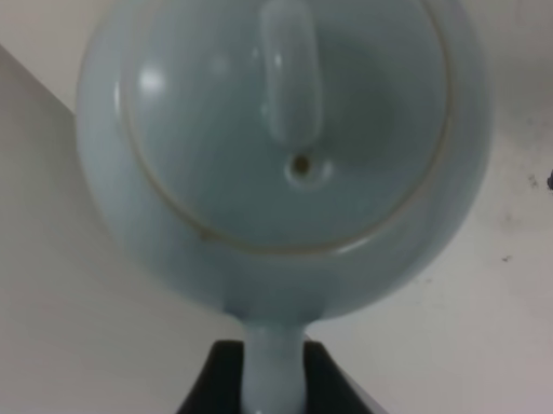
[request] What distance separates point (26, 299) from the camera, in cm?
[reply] Roughly 36.4 centimetres.
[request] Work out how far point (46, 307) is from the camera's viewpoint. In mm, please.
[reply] Roughly 369 millimetres from the viewpoint.
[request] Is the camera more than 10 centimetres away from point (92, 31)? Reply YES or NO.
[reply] YES.
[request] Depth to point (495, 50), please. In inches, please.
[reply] The depth is 7.9 inches.
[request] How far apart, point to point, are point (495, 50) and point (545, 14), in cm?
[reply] ~1.8 centimetres
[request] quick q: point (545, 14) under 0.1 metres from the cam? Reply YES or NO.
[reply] NO.
